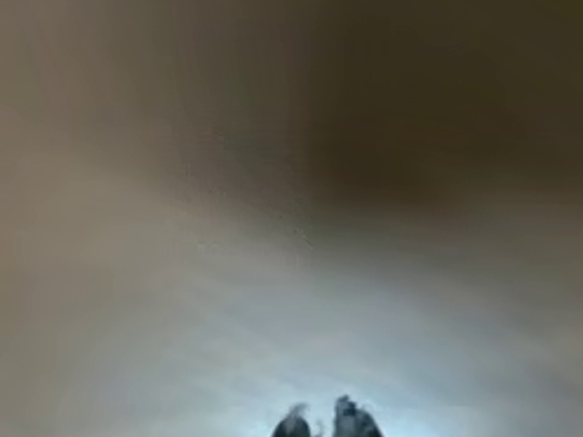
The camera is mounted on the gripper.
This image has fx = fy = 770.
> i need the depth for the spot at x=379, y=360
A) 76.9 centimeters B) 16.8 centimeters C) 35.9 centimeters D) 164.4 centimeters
B
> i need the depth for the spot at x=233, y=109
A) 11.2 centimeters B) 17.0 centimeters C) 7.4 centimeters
B
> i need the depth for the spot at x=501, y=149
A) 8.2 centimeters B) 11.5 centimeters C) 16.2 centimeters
C
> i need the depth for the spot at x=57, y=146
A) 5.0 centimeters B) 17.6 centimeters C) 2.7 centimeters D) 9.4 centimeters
B
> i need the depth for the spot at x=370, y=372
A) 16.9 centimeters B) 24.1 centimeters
A
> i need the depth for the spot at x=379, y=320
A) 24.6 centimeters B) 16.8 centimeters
B
